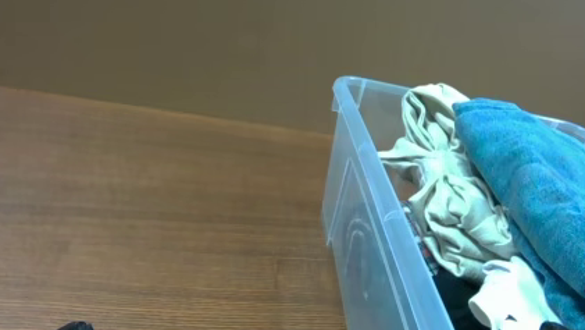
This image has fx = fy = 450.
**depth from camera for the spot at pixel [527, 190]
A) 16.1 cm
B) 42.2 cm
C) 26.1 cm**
C

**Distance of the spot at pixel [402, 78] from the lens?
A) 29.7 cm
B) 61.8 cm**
B

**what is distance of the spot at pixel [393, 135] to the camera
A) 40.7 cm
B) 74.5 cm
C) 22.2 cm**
A

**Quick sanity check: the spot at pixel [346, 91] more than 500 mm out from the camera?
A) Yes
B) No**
B

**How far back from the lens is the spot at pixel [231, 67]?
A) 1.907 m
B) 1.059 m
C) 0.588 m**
C

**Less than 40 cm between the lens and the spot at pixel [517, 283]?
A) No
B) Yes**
B

